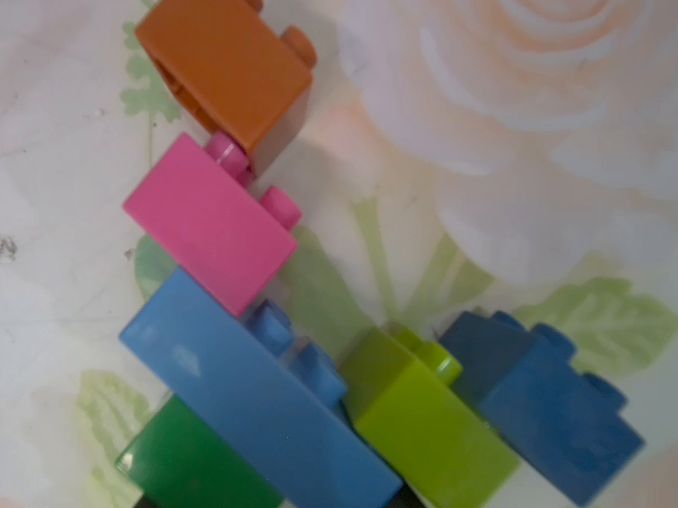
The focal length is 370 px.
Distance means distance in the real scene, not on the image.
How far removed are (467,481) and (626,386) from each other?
71 mm

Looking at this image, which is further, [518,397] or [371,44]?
[371,44]

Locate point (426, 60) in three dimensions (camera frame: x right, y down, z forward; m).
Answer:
(0.023, -0.050, 0.111)

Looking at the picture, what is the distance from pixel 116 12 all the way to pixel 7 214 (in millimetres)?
63

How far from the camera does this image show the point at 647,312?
0.124 m

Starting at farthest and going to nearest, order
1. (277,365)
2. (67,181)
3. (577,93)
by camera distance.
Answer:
(577,93)
(67,181)
(277,365)

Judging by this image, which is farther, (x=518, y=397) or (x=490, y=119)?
(x=490, y=119)

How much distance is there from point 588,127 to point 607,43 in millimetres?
22

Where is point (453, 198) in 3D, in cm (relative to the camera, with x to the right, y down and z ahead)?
(3.1, -1.4, 11.3)

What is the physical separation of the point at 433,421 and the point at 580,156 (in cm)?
8.3

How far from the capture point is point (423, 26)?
0.110m

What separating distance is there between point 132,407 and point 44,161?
0.238ft

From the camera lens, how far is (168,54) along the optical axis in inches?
2.77

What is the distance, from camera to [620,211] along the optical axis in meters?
0.121

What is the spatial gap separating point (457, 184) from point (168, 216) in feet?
0.261

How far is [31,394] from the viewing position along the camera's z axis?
0.317ft

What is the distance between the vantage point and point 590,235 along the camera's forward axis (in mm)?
120

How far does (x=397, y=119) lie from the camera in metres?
0.110

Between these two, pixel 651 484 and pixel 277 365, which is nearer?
pixel 277 365

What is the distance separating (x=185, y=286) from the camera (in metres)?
0.070

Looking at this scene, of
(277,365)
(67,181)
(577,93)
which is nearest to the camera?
(277,365)

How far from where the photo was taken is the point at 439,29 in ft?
0.364

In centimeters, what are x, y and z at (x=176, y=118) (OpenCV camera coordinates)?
(-4.7, -3.6, 10.2)
